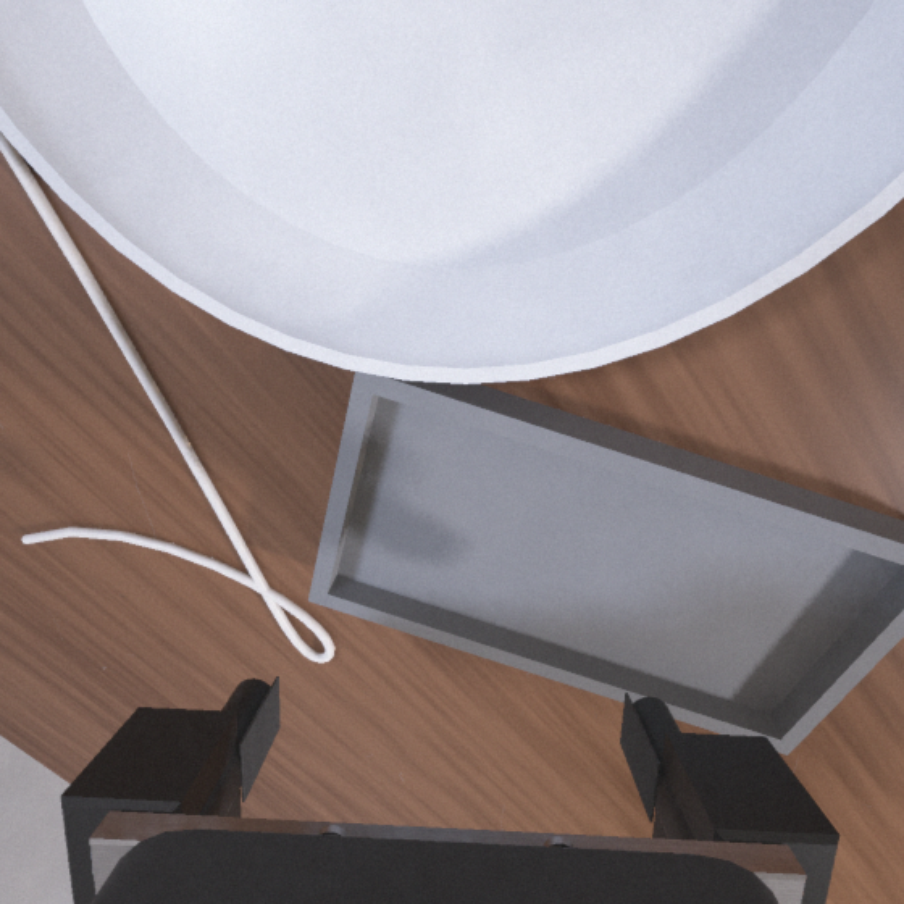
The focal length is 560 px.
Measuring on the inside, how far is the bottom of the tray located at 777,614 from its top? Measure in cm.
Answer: ~0.9 centimeters
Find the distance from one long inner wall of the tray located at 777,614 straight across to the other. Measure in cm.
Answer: ~6.6 centimeters
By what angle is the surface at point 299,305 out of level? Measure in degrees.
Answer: ~48 deg
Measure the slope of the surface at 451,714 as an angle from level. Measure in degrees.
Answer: ~0 deg
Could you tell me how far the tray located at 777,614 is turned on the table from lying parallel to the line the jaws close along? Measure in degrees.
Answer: ~14 deg
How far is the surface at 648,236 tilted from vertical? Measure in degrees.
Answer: ~59 deg
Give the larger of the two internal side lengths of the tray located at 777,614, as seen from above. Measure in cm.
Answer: ~13.9 centimeters
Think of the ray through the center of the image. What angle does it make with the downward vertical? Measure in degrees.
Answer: ~29 deg
